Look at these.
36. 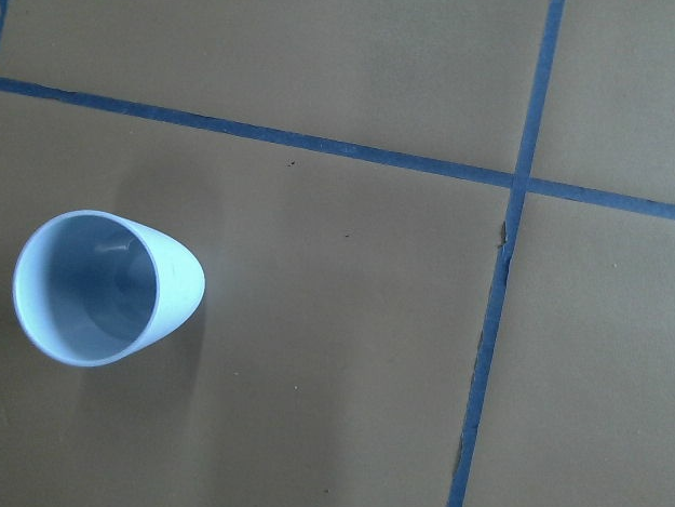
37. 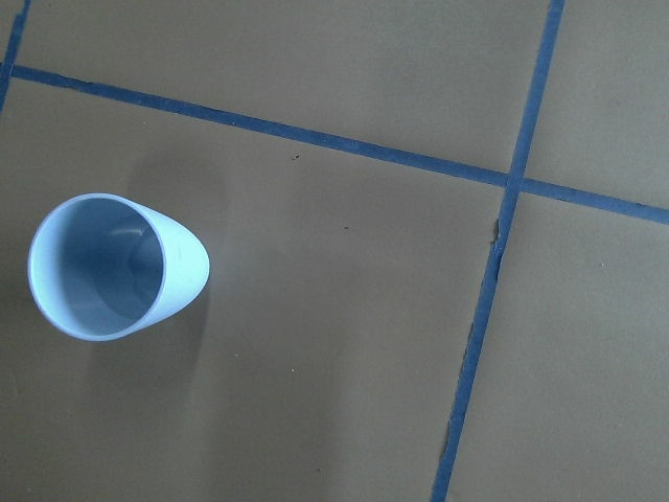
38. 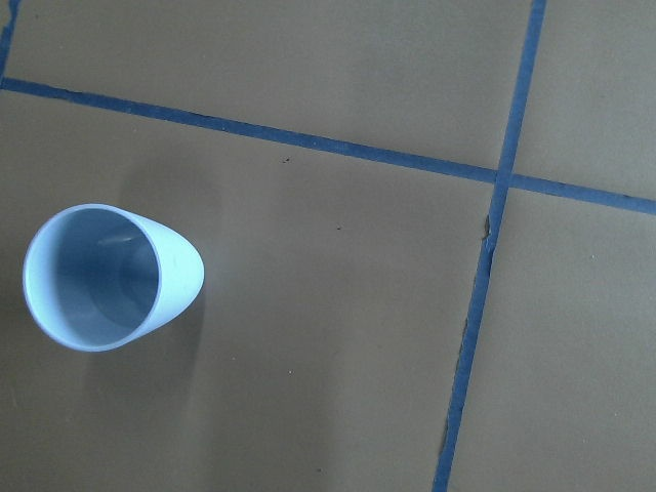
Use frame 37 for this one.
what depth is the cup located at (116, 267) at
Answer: approximately 338 millimetres
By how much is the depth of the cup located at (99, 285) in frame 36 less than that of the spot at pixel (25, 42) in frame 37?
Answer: 55 millimetres
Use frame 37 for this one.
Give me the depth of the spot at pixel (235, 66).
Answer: approximately 366 millimetres
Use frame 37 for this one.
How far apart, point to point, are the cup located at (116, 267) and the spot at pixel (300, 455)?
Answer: approximately 188 millimetres
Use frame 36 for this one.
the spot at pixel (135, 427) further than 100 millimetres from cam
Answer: yes
